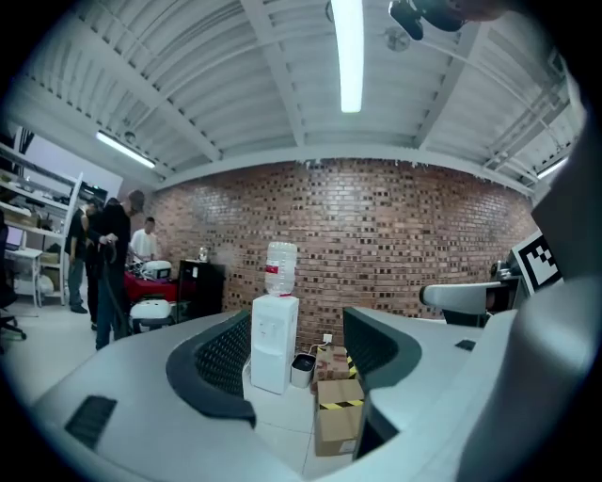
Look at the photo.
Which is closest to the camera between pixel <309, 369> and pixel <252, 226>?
pixel <309, 369>
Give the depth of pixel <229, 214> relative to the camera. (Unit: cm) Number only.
182
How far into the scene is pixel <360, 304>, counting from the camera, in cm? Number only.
133
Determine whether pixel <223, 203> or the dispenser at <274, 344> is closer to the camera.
dispenser at <274, 344>
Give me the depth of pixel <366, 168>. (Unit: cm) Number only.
155
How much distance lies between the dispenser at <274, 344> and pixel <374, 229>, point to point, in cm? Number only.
145
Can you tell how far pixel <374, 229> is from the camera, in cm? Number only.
142
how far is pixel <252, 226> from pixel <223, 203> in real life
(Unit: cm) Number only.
64
